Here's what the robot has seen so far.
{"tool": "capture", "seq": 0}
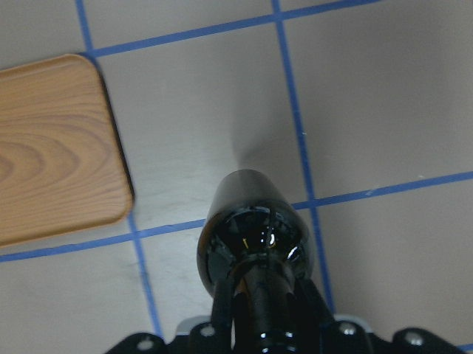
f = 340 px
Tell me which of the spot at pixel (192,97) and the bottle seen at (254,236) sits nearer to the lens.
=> bottle seen at (254,236)
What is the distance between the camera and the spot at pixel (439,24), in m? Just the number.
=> 0.42
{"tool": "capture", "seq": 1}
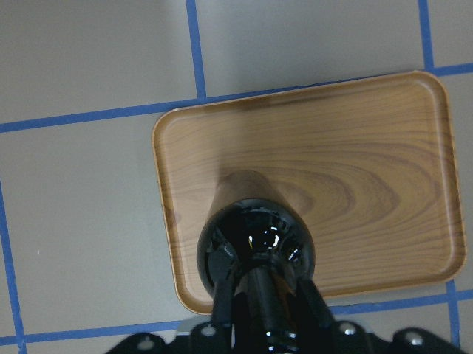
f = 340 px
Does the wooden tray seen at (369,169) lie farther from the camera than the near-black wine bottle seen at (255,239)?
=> Yes
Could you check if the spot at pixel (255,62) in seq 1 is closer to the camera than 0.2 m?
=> No
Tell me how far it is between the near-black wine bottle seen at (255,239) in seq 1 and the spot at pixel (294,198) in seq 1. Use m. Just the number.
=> 0.19
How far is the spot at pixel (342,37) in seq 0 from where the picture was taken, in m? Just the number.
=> 0.43
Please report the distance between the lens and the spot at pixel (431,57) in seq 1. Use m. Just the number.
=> 0.36
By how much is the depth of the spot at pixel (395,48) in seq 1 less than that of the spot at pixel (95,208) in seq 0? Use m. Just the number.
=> 0.09
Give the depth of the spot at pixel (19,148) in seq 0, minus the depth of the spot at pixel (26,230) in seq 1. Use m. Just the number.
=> 0.07
